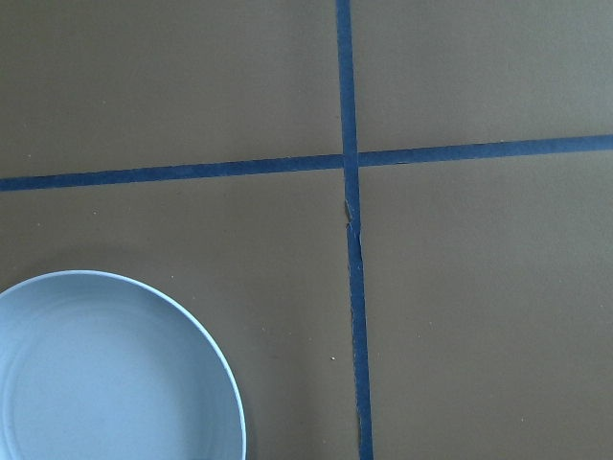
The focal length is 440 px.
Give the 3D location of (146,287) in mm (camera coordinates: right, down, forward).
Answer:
(-111, 41, 304)

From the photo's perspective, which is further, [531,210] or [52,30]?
[52,30]

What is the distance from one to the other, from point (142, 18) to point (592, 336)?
1.282 ft

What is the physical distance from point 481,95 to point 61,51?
0.307 meters

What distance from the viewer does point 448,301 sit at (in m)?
0.310

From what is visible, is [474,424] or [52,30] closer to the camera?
[474,424]

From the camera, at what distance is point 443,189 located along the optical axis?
309 millimetres

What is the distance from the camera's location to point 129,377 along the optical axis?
0.325 meters

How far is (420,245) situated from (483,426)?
134mm

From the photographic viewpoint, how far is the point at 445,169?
0.308 m

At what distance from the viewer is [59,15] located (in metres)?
0.329

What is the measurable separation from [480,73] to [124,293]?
0.292m

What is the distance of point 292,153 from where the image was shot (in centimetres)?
31.7

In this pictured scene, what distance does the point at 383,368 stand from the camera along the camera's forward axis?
314mm

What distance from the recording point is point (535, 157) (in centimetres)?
30.4

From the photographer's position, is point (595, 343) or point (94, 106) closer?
point (595, 343)

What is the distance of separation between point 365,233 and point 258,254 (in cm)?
7.9

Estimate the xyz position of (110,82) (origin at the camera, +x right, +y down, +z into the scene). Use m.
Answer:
(-0.146, -0.108, 0.327)

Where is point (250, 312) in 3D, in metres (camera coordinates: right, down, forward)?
(-0.042, 0.061, 0.322)

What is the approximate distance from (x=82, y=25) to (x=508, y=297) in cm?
36.5

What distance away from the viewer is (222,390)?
30.6 cm
